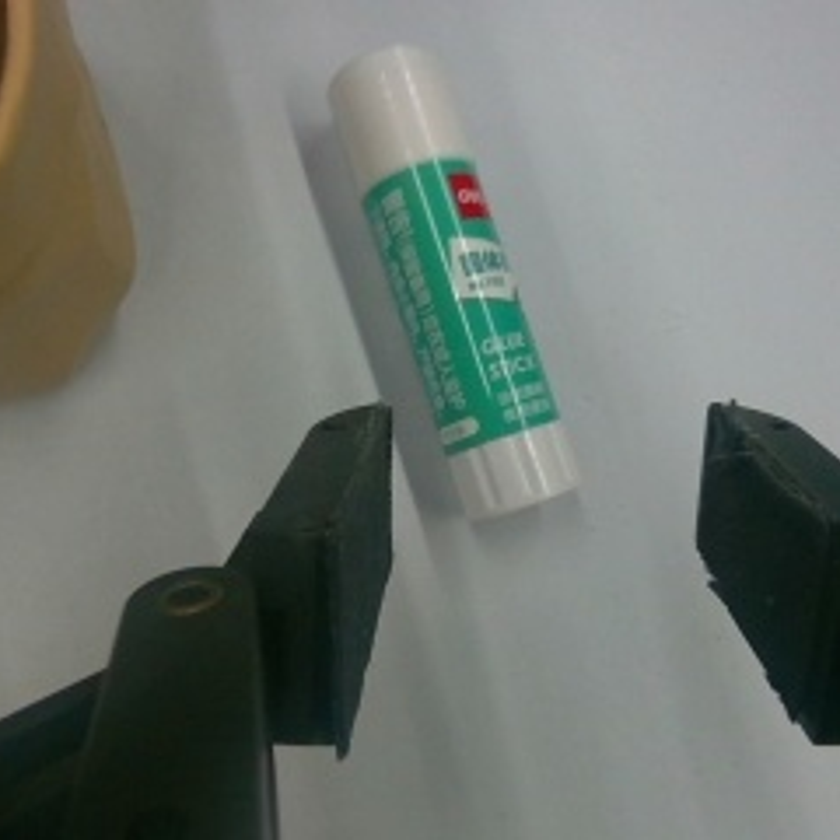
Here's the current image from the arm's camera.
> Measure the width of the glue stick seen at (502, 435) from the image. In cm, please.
Approximately 2.3cm.
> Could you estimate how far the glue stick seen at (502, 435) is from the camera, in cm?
Approximately 14.6cm.
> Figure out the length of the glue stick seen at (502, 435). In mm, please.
Approximately 95mm.
